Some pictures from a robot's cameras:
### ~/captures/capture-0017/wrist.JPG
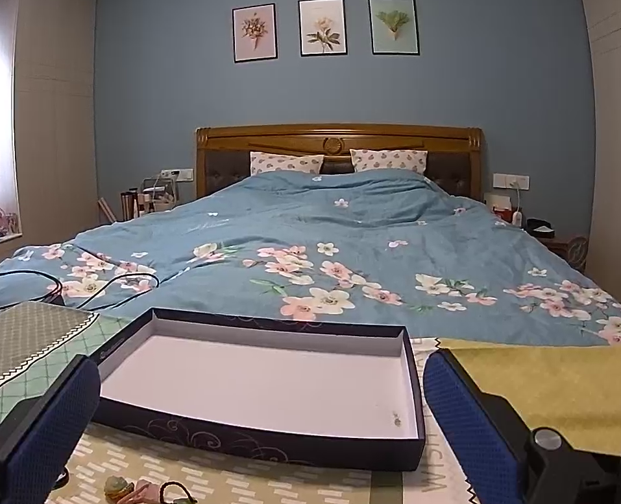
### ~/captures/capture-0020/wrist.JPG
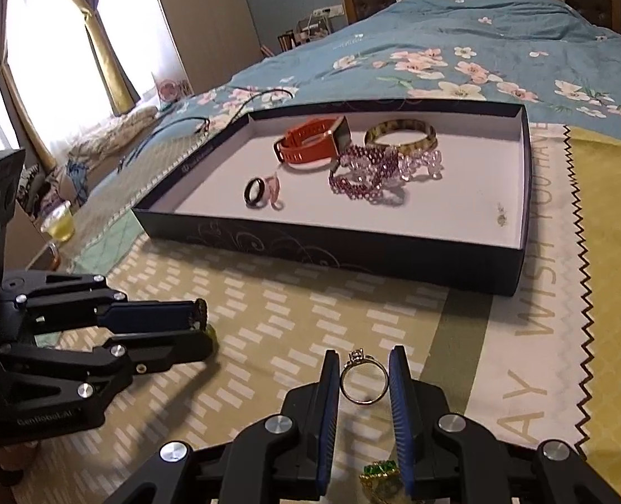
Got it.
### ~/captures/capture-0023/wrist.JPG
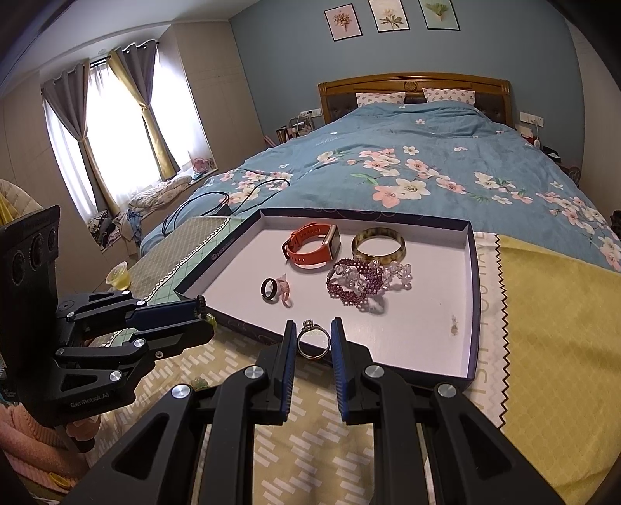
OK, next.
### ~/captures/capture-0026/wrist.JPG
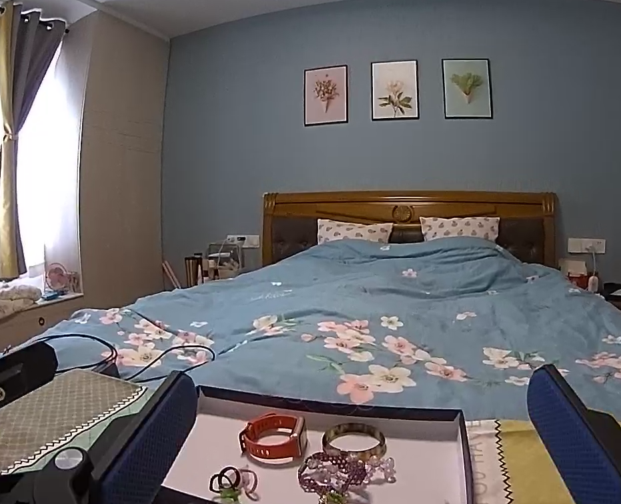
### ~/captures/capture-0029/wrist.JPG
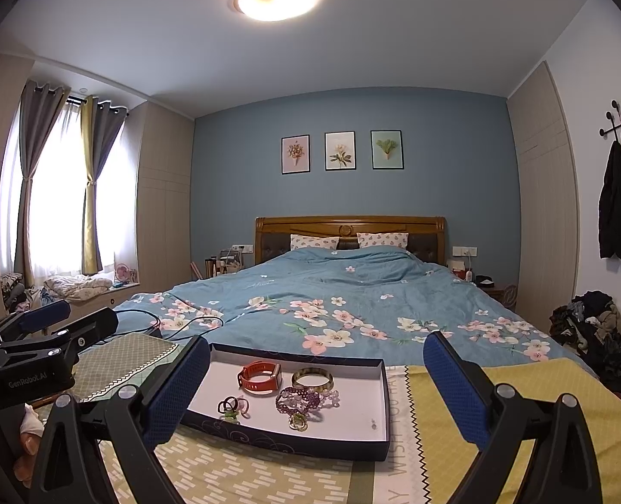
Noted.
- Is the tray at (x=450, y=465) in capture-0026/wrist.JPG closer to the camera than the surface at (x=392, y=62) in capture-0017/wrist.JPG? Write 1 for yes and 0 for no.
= 1
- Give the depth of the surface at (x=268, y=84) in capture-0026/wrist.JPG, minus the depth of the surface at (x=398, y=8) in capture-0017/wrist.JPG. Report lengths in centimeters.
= 56
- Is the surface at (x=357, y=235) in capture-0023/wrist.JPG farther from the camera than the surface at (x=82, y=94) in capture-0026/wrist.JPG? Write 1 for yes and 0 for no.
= 0
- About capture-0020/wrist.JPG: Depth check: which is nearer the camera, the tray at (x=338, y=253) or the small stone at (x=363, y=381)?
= small stone
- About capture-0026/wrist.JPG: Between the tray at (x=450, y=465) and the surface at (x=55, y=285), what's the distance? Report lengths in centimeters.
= 268
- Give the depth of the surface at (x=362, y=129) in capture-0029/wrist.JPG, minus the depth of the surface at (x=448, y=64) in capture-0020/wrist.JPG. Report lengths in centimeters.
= 171
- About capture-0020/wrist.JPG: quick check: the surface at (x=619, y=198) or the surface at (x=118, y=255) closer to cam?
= surface at (x=619, y=198)
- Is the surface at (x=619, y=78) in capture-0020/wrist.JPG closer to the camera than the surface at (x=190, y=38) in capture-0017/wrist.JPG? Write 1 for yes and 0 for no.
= 1
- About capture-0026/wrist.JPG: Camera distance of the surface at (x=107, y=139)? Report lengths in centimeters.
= 249
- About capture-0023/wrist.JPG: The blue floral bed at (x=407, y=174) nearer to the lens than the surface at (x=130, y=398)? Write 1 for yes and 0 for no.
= 0
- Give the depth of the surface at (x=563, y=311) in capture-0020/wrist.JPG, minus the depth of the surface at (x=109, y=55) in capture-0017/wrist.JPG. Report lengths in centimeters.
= -241
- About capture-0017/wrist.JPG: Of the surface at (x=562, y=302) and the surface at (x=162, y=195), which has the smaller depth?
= surface at (x=562, y=302)
